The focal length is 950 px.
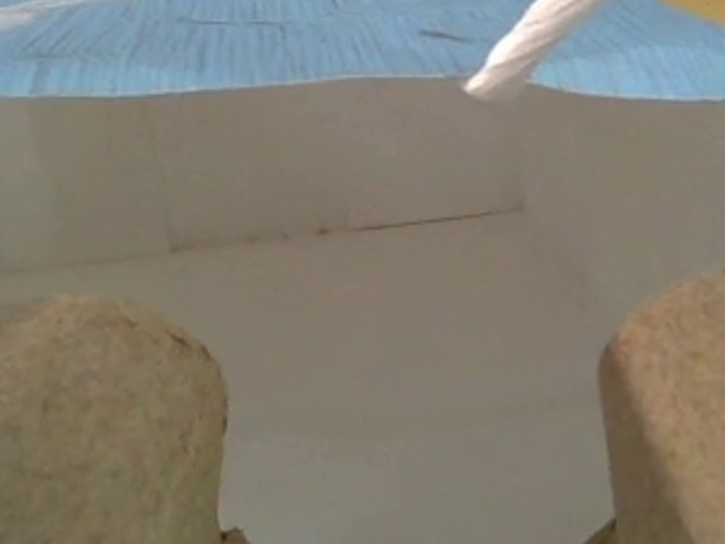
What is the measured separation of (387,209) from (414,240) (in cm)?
1.7

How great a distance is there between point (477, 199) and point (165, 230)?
123mm

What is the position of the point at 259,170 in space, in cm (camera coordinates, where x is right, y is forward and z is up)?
(-4.0, 37.3, 4.0)

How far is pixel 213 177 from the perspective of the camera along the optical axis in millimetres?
373

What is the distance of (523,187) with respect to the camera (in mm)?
374

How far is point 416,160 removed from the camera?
371 millimetres

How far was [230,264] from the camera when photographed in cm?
37.3

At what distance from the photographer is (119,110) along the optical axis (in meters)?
0.368

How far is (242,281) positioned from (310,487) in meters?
0.082

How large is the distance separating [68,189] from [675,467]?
338 mm

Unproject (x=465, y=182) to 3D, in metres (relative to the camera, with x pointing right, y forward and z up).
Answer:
(0.041, 0.375, 0.036)

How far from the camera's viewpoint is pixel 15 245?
0.377 metres

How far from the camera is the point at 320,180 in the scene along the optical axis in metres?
0.374

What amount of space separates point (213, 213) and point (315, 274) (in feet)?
0.155

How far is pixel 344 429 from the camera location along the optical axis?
0.338m

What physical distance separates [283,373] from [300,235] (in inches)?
2.43

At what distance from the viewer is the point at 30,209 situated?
37.3 cm

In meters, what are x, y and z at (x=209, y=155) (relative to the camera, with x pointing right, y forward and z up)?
(-0.059, 0.370, 0.046)
